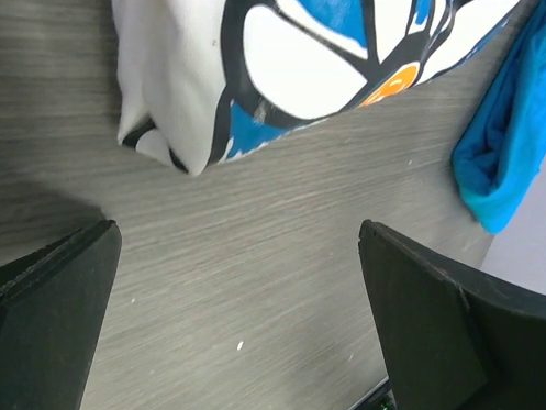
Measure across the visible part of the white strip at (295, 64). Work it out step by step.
Actual size ≈ 2.2 cm
Opposite edges: (271, 101), (312, 39)
Size in pixels = √((312 - 271)² + (101 - 39)²) = 74 px
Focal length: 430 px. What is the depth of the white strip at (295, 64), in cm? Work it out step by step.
Distance = focal length · actual size / size in pixels = 430 · 2.2 / 74 = 12.8 cm
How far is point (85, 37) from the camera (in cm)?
12.2
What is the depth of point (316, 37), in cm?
12.6
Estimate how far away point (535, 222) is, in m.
0.615
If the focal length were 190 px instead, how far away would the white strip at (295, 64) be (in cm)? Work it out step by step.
Distance = focal length · actual size / size in pixels = 190 · 2.2 / 74 = 5.6 cm
